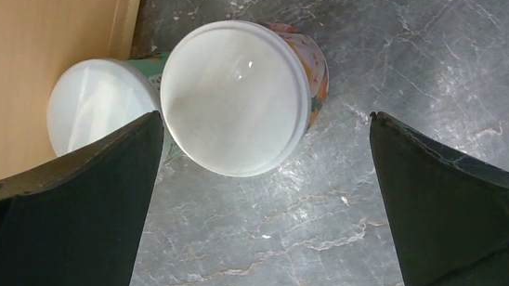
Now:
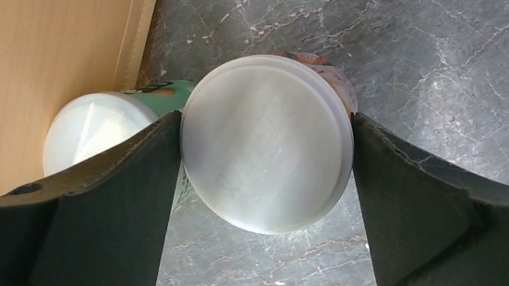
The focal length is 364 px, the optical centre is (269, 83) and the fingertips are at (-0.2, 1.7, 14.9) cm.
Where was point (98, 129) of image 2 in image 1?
[94, 91]
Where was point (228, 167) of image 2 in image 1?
[202, 119]
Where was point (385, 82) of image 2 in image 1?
[353, 48]
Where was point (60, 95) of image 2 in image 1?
[60, 63]
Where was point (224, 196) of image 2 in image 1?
[200, 144]
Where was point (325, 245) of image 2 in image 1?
[305, 200]
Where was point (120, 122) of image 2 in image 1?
[112, 82]
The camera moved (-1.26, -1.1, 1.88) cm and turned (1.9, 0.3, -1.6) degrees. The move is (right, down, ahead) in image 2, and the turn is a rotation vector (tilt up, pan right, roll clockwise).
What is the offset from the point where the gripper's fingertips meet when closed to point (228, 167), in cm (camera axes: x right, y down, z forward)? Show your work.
In image 1: (202, 119)
Lens distortion: small
Corrected for the turn = (202, 119) rotated by (-1.9, -0.3, 1.6) degrees = (199, 129)
Disparity in y = 129 − 167 = -38 px
Pixels from centre = 129 − 83 = 46 px
Depth = (focal length × move down − pixels from centre × move ahead) / disparity = (364 × (-1.1) − 46 × 1.88) / (-38) = (-400.4 − 86.48) / (-38) = -486.88 / (-38) = 12.8 cm
Right of the camera = (x − centre x) × depth / focal length = (228 − 269) × 12.8 / 364 = -1.4 cm
Down from the camera = (y − centre y) × depth / focal length = (167 − 83) × 12.8 / 364 = 3.0 cm
Offset = (right, down, depth) − fingertips = (-1.4, 3.0, 12.8) − (-0.2, 1.7, 14.9) = (-1.2, 1.3, -2.1) cm
Between the fingers? yes
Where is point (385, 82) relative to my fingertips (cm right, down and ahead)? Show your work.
In image 1: (353, 48)
Lens distortion: small
Corrected for the turn = (353, 48) rotated by (-1.9, -0.3, 1.6) degrees = (352, 63)
Disparity in x = 352 − 385 = -33 px
Pixels from centre = 352 − 269 = 83 px
Depth = (focal length × move right − pixels from centre × move ahead) / disparity = (364 × (-1.26) − 83 × 1.88) / (-33) = (-458.64 − 156.04) / (-33) = -614.68 / (-33) = 18.6 cm
Right of the camera = (x − centre x) × depth / focal length = (385 − 269) × 18.6 / 364 = 5.9 cm
Down from the camera = (y − centre y) × depth / focal length = (82 − 83) × 18.6 / 364 = -0.1 cm
Offset = (right, down, depth) − fingertips = (5.9, -0.1, 18.6) − (-0.2, 1.7, 14.9) = (6.1, -1.8, 3.7) cm
Between the fingers? no
